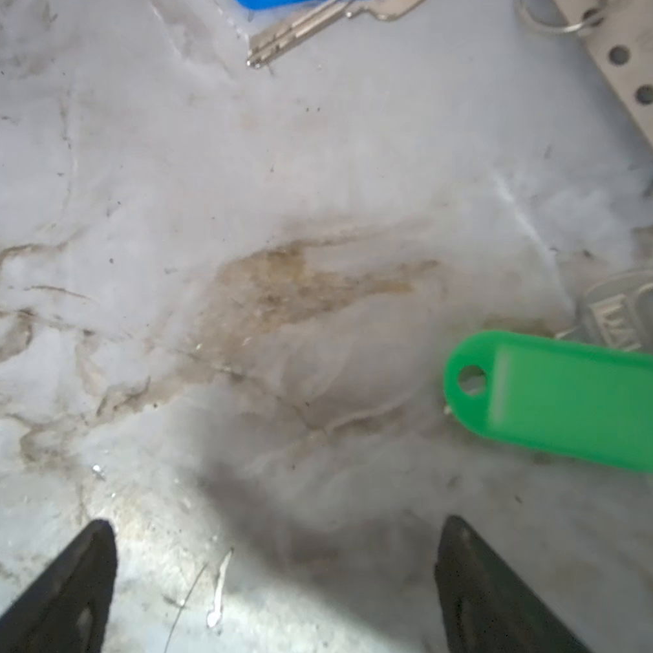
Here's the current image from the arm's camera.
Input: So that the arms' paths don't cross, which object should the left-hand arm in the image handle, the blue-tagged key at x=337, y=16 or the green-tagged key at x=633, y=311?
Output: the blue-tagged key
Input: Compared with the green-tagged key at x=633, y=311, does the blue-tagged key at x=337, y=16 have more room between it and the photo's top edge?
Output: no
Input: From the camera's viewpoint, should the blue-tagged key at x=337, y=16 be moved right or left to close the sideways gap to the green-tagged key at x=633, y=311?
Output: right
